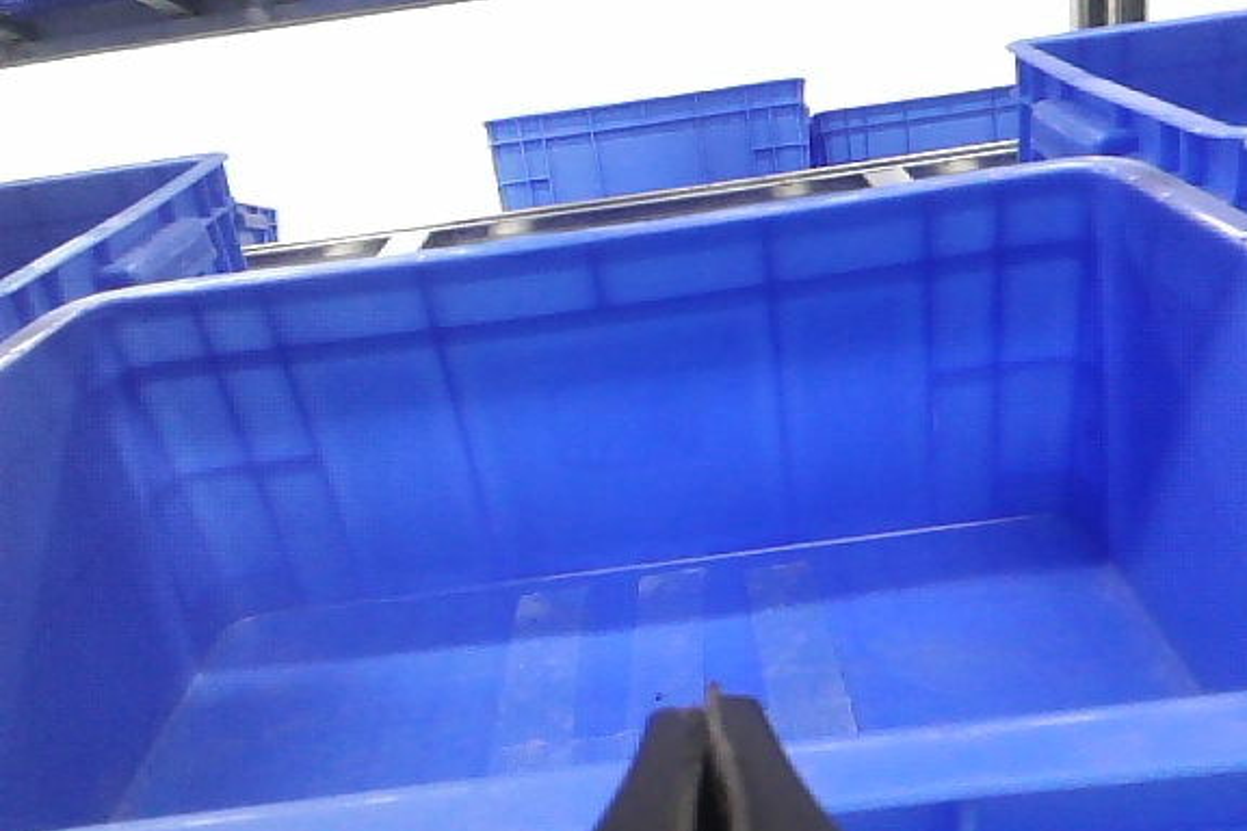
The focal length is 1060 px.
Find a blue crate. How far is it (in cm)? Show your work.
Position in the image: (728, 133)
Endpoints: (497, 166), (805, 122)
Apparent span = √((805 − 497)² + (166 − 122)²) = 311 px
Physical span ≈ 38.9 cm
Distance = focal length × physical span ÷ apparent span = 1060 × 38.9 ÷ 311 = 132.6 cm
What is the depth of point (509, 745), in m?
0.399
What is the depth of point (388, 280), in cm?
42.1
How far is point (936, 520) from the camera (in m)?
0.483
